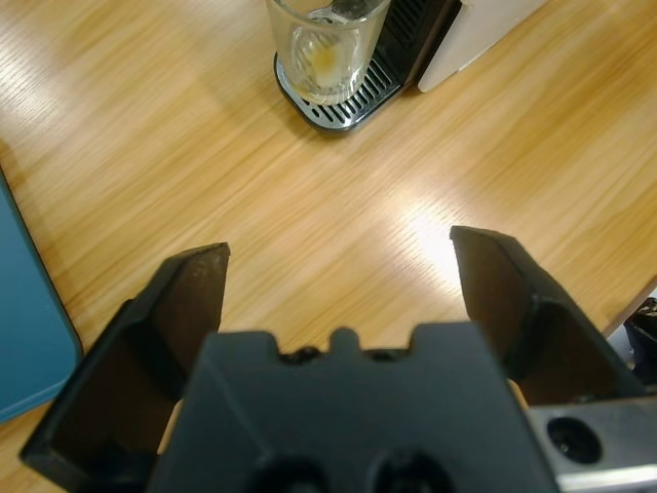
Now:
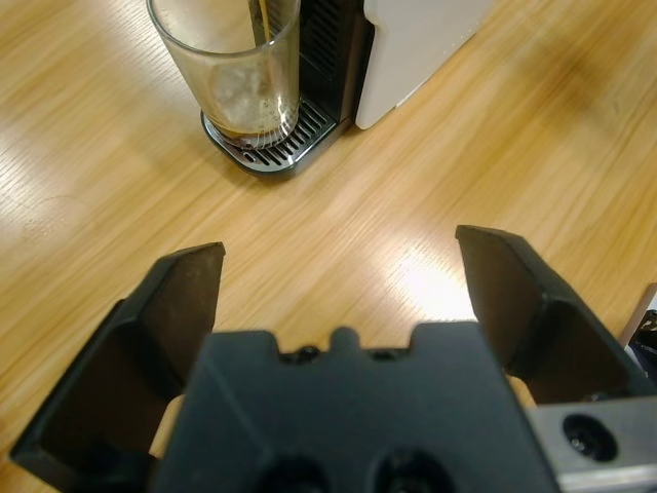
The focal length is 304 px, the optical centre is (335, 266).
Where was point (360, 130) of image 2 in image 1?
[420, 93]
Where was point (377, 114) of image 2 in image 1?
[440, 78]
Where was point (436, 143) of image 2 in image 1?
[491, 113]
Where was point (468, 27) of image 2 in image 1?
out of view
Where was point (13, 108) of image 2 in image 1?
[87, 32]
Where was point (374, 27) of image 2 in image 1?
[461, 4]
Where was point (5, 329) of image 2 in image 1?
[92, 245]
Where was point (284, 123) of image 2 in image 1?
[353, 82]
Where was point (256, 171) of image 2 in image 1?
[320, 126]
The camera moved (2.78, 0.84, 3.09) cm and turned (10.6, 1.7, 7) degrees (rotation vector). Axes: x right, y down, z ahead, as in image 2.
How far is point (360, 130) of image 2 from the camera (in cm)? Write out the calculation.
In image 1: (420, 93)
Lens distortion: small
Corrected for the turn = (420, 93) rotated by (-10.6, -1.7, -7) degrees = (387, 154)
Disparity in x = 387 - 360 = 27 px
Pixels from centre = 387 - 335 = 52 px
Depth = (focal length * move right - pixels from centre * move ahead) / disparity = (304 * 2.78 - 52 * 3.09) / 27 = (845.12 - 160.68) / 27 = 684.44 / 27 = 25.3 cm
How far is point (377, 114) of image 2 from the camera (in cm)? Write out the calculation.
In image 1: (440, 78)
Lens distortion: small
Corrected for the turn = (440, 78) rotated by (-10.6, -1.7, -7) degrees = (403, 140)
Disparity in x = 403 - 377 = 26 px
Pixels from centre = 403 - 335 = 68 px
Depth = (focal length * move right - pixels from centre * move ahead) / disparity = (304 * 2.78 - 68 * 3.09) / 26 = (845.12 - 210.12) / 26 = 635 / 26 = 24.4 cm
